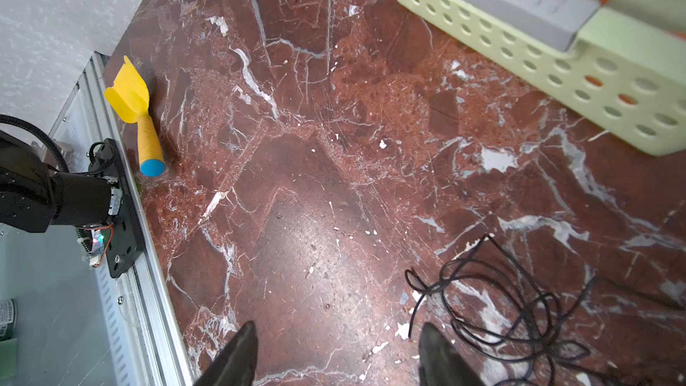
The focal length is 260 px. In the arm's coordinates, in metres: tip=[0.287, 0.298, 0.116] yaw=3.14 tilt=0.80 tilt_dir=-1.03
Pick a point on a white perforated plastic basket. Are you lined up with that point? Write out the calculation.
White perforated plastic basket: pixel (630, 76)
Going straight down, the gripper lands at: (402, 286)
Offset right in the image ≈ 0.109 m
Offset up in the image ≈ 0.090 m
Image right, in the arm's axes = (cos(yaw), sin(yaw)) = (cos(3.14), sin(3.14)) = (-1.000, 0.002)
Image up, in the arm's axes = (-sin(yaw), cos(yaw)) = (-0.002, -1.000)
Move = offset right × image right + offset up × image up = 0.109 × (-1.000, 0.002) + 0.090 × (-0.002, -1.000) = (-0.109, -0.090) m
New position = tip + move = (0.287, 0.298) + (-0.109, -0.090) = (0.178, 0.208) m
Length of the move = √((-0.109)² + (-0.090)²) = 0.141 m
Lined up (within 0.02 m)? 0.141 ≥ 0.02, so no
